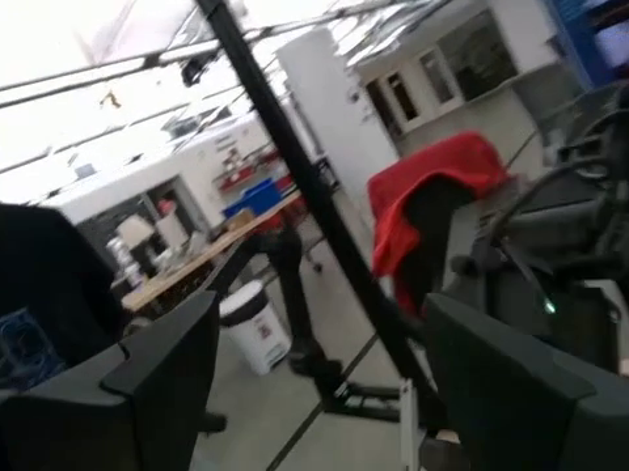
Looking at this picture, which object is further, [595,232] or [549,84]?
[549,84]

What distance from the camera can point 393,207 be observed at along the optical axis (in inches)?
63.74

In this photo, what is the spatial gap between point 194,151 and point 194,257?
209.0 cm

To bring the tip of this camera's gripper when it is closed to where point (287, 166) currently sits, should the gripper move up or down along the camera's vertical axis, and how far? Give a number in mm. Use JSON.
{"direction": "up", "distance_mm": 121}

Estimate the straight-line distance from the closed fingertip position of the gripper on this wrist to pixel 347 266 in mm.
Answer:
560

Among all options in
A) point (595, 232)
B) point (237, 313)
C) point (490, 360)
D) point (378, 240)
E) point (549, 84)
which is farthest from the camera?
point (237, 313)

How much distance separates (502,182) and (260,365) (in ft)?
7.62

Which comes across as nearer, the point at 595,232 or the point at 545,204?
the point at 595,232

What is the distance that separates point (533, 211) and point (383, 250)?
4.164 feet

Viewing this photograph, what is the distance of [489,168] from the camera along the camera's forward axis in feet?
5.12

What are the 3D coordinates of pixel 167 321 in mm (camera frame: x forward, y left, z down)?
(84, 30, 17)

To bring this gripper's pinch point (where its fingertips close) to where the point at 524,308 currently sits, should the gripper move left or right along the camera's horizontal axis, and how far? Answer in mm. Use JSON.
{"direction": "right", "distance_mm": 126}

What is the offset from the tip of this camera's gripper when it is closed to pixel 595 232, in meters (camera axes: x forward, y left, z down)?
(0.191, -0.187, -0.021)

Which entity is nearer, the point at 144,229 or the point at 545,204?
the point at 545,204

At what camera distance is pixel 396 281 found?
1.64m

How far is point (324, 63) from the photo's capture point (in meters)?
4.32

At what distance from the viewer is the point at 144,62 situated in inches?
109.10

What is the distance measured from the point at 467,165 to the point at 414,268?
0.43m

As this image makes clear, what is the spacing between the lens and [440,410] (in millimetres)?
725

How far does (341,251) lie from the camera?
0.66 metres

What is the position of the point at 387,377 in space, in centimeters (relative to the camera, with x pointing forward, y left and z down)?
(243.2, -40.5, 80.3)

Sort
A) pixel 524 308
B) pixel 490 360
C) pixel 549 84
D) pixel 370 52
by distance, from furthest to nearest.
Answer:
pixel 370 52, pixel 549 84, pixel 524 308, pixel 490 360

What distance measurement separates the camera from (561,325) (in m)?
0.27

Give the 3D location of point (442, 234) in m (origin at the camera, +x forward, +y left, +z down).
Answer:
(1.623, -0.471, -0.002)

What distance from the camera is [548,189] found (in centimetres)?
35.6

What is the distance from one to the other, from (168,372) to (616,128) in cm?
44.2

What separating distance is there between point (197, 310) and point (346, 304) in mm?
3599
